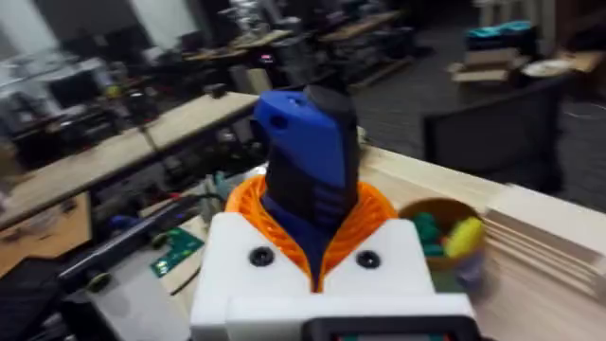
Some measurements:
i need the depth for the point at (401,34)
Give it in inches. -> 176.6 in
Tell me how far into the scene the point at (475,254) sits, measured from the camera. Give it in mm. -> 470 mm
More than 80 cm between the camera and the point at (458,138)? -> yes
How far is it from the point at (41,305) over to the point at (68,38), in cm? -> 436.5 cm
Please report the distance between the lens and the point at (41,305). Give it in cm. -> 84.8 cm
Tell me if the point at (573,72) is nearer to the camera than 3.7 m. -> yes
